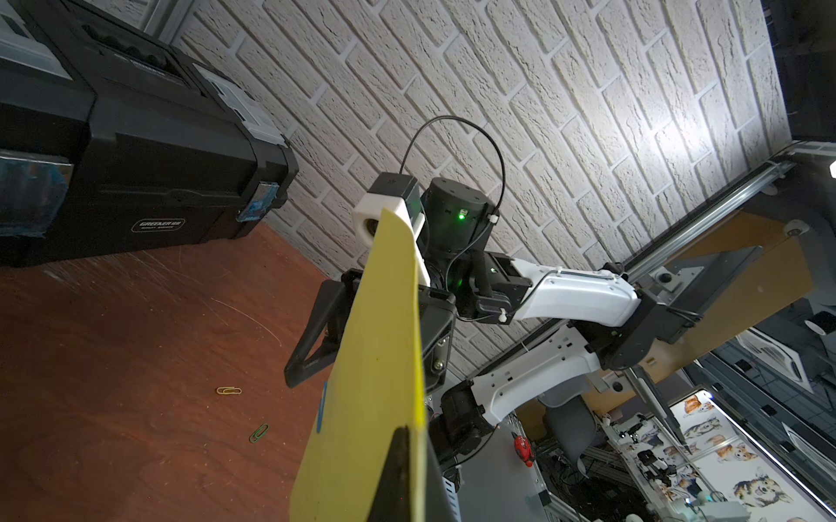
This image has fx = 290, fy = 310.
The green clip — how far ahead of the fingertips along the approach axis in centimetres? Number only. 16.4
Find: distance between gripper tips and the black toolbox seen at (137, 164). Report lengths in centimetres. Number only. 34.1
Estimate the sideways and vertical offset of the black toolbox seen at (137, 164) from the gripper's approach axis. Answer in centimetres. left by 25.4 / up by 4.7
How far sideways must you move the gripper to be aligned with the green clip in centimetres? left by 17.8
